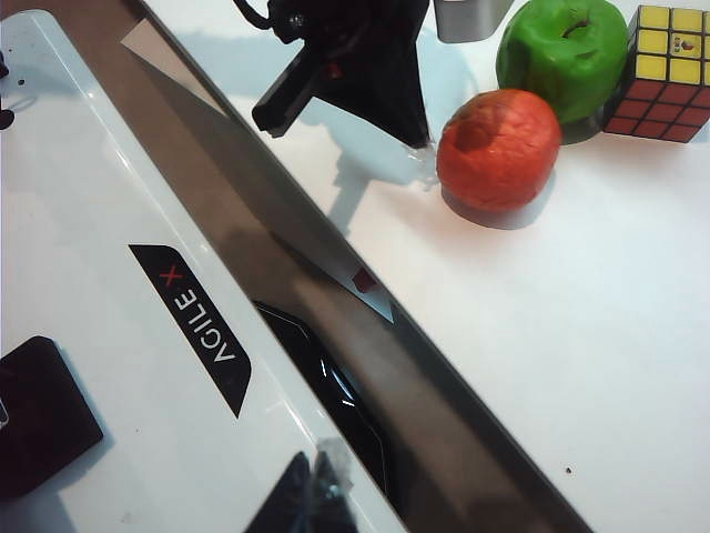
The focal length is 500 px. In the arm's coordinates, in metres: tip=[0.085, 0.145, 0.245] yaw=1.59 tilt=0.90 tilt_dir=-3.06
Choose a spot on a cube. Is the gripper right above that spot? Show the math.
Cube: pixel (668, 69)
Spot straight below the gripper: (403, 450)
Gap right in the image ≈ 0.173 m
Gap up in the image ≈ 0.217 m
Image right, in the arm's axes = (cos(yaw), sin(yaw)) = (cos(1.59), sin(1.59)) = (-0.019, 1.000)
Image up, in the arm's axes = (-sin(yaw), cos(yaw)) = (-1.000, -0.019)
Move = gap right × image right + gap up × image up = 0.173 × (-0.019, 1.000) + 0.217 × (-1.000, -0.019) = (-0.220, 0.169) m
New position = tip + move = (0.085, 0.145) + (-0.220, 0.169) = (-0.135, 0.314) m
Length of the move = √((-0.220)² + 0.169²) = 0.277 m
Lined up (within 0.02 m)? 0.277 ≥ 0.02, so no
